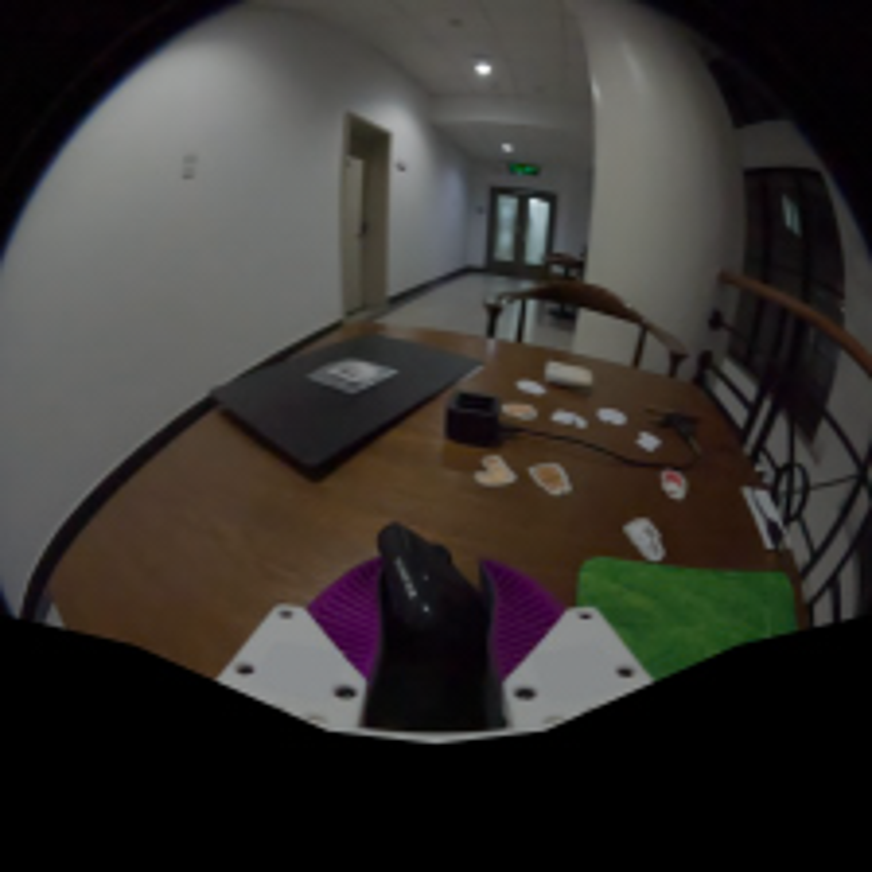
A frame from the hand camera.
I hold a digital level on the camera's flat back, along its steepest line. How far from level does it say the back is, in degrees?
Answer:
56°
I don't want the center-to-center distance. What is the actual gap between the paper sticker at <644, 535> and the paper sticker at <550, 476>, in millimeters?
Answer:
58 millimetres
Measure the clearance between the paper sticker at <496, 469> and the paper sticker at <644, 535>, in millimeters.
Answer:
102 millimetres
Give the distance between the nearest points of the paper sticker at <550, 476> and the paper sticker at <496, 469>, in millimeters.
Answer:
14 millimetres
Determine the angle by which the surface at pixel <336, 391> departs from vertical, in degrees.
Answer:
89°
